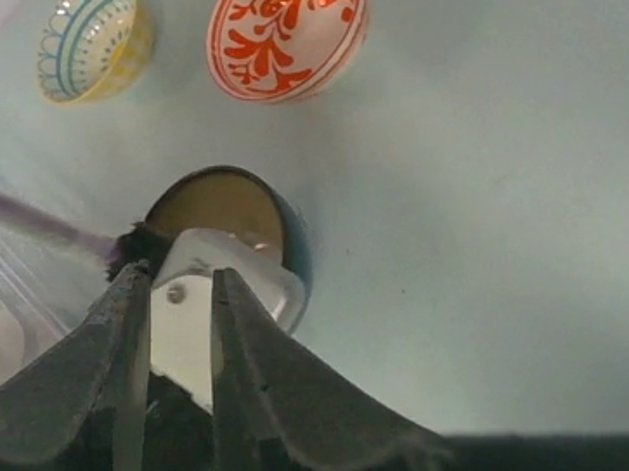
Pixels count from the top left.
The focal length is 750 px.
Figure out whether pixel 262,319 or pixel 534,219 is nearer the camera. Answer in a sentence. Pixel 262,319 is closer.
I'd like the distance from the camera to pixel 550,269. (Unit: meters) Tell me briefly. Maybe 0.394 m.
Checking: how far is pixel 290,21 from my camera right now (meters)? Answer in a sentence. The depth is 0.504 m.
What is the distance between the camera and pixel 461,52 (meters)? Tell me briefly. Maybe 0.450 m.
What's the camera depth reading for pixel 200,347 (meters)? Tell me briefly. About 0.232 m.
